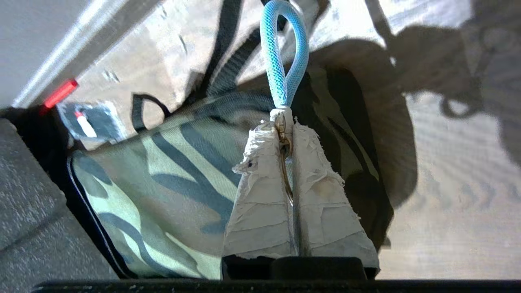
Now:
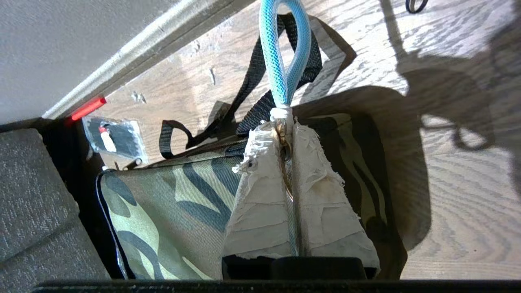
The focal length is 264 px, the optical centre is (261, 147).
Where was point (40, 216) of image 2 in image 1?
[24, 208]
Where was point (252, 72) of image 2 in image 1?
[223, 36]
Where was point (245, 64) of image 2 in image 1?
[215, 28]
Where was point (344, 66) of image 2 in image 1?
[318, 18]
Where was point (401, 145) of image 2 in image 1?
[383, 100]
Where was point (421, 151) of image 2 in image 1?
[403, 103]
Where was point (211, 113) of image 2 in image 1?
[186, 86]
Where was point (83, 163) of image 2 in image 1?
[65, 152]
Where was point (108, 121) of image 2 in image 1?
[83, 105]
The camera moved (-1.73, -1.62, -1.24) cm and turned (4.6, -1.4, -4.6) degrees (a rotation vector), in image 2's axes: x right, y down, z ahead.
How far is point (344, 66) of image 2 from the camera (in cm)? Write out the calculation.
In image 1: (318, 18)
Lens distortion: small
Without the rotation = (318, 18) rotated by (-4.6, 1.4, 4.6) degrees = (332, 48)
Disparity in y = 48 − 66 = -18 px
Pixels from centre = 48 − 147 = -99 px
Depth = (focal length × move down − pixels from centre × move ahead) / disparity = (264 × (-1.62) − (-99) × (-1.24)) / (-18) = (-427.68 − 122.76) / (-18) = -550.44 / (-18) = 30.6 cm
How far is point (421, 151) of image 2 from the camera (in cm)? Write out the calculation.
In image 1: (403, 103)
Lens distortion: small
Without the rotation = (403, 103) rotated by (-4.6, 1.4, 4.6) degrees = (412, 136)
Disparity in y = 136 − 151 = -15 px
Pixels from centre = 136 − 147 = -11 px
Depth = (focal length × move down − pixels from centre × move ahead) / disparity = (264 × (-1.62) − (-11) × (-1.24)) / (-15) = (-427.68 − 13.64) / (-15) = -441.32 / (-15) = 29.4 cm
